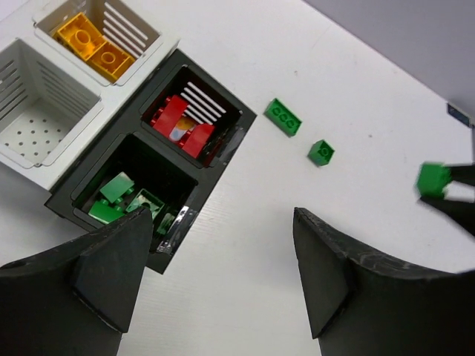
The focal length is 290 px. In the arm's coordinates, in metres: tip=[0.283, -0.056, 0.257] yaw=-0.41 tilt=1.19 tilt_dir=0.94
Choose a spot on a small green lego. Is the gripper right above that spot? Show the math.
Small green lego: pixel (434, 178)
Where the gripper would land: (157, 231)
Gap right in the image: about 0.262 m
Gap up in the image: about 0.057 m
Image right, in the arm's axes = (cos(yaw), sin(yaw)) = (cos(-0.41), sin(-0.41)) = (0.917, -0.399)
Image up, in the arm's axes = (-sin(yaw), cos(yaw)) = (0.399, 0.917)
Move = gap right * image right + gap up * image up = 0.262 * (0.917, -0.399) + 0.057 * (0.399, 0.917) = (0.263, -0.052) m
Goal = tip + move = (0.283, -0.056) + (0.263, -0.052) = (0.546, -0.108) m
Distance to move = sqrt(0.263^2 + (-0.052)^2) = 0.268 m
Lined up (within 0.02 m)? 0.268 >= 0.02, so no
